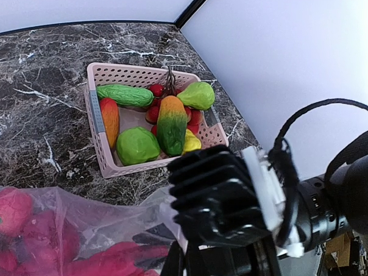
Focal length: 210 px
[request] Can you estimate how far the spot at pixel (269, 8) is from the spot at pixel (34, 173) in centimetres? Leave out the unit.
[reply] 82.6
[request] The spot at pixel (34, 173) and the spot at pixel (269, 8): which of them is farther from the lens?
[reply] spot at pixel (269, 8)
[request] How far does the spot at pixel (107, 60) sit from the spot at pixel (55, 177) in centimetres? Leave out the unit.
[reply] 31.8
[request] How far is the spot at pixel (20, 173) from where the picture was taken in centimetres? Leave out the unit.
[reply] 26.4
[request] Find the distance between the spot at pixel (55, 177) and the camera. I need it in centimetres. Leave out the unit.
[reply] 30.1
